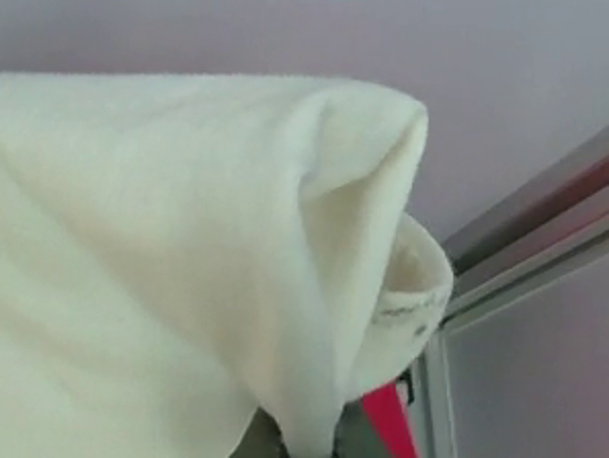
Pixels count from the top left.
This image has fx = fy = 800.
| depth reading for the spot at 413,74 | 24 centimetres |
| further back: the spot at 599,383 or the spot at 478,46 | the spot at 599,383 |
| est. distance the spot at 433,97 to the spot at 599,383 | 14 centimetres |
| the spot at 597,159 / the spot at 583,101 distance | 4 centimetres |
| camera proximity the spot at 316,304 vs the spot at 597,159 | the spot at 316,304 |
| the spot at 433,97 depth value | 25 centimetres |
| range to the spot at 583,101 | 26 centimetres |
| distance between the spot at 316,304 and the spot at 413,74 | 13 centimetres |
